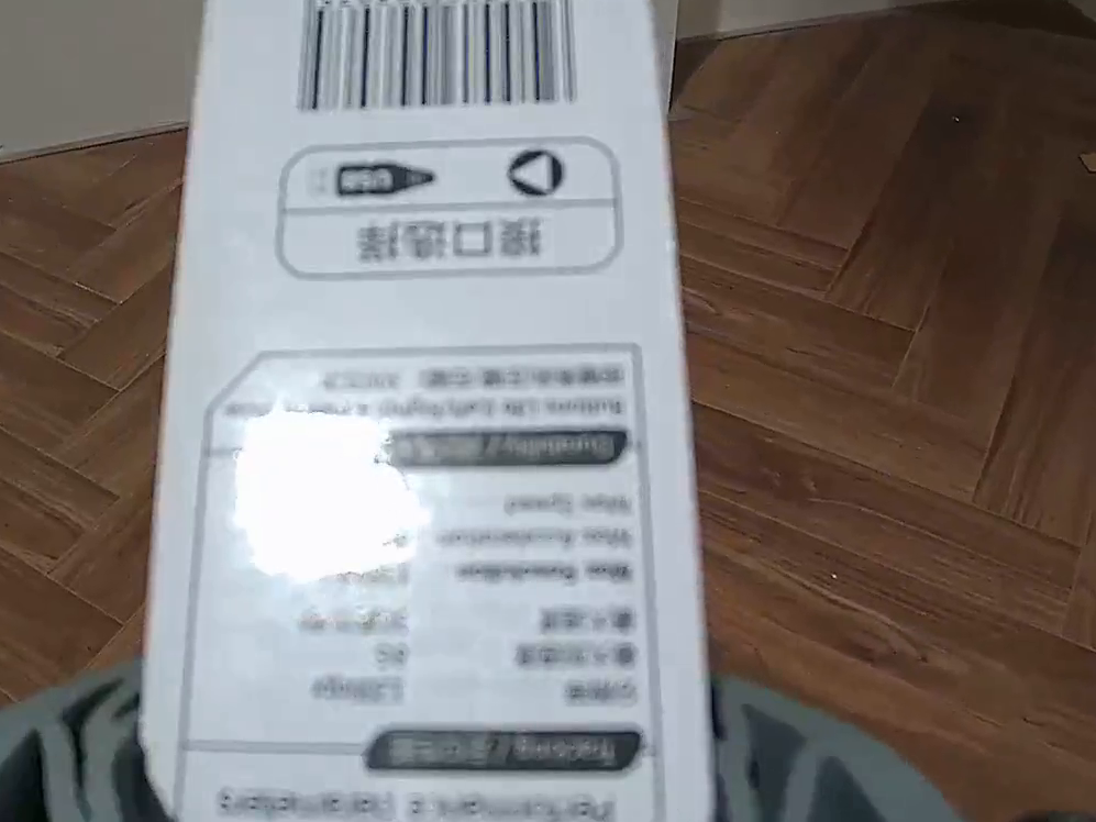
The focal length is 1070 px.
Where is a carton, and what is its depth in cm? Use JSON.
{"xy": [418, 479], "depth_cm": 8.5}
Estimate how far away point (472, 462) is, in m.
0.085
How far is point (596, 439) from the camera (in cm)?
8.5
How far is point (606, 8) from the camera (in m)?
0.099
